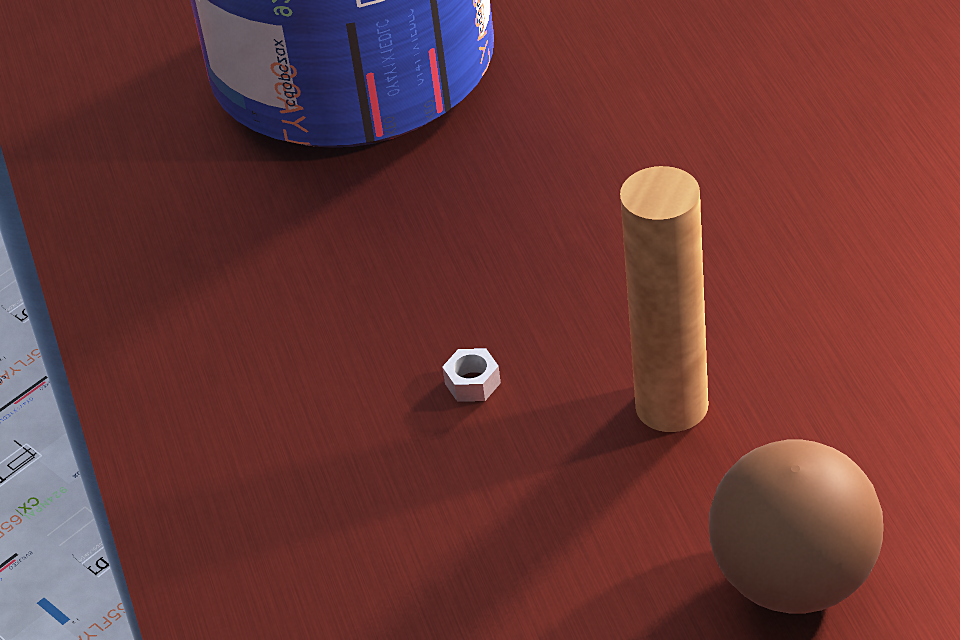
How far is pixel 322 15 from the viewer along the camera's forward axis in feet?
2.127

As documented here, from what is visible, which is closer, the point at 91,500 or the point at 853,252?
the point at 853,252

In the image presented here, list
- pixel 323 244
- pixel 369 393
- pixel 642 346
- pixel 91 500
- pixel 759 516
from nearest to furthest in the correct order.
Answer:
pixel 759 516, pixel 642 346, pixel 369 393, pixel 323 244, pixel 91 500

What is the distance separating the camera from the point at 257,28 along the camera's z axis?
657 mm

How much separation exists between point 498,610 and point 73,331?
158mm

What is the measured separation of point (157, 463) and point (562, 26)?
202 mm

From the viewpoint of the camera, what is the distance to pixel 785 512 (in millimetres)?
528

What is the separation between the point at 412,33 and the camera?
0.661 m

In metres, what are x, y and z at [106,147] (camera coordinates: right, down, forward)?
(-0.112, -0.052, 0.701)

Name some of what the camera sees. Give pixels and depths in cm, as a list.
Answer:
- ball [796,526]: 52.7 cm

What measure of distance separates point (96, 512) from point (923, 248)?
421 millimetres

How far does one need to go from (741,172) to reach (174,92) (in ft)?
0.582

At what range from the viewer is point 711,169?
66.8cm

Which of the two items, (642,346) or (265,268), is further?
(265,268)

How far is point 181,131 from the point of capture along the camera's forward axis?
703 mm

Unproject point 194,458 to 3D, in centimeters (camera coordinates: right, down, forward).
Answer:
(-7.4, 3.6, 60.8)

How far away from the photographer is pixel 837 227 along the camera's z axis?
64.6cm

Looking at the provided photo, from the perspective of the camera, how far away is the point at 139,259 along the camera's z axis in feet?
2.179
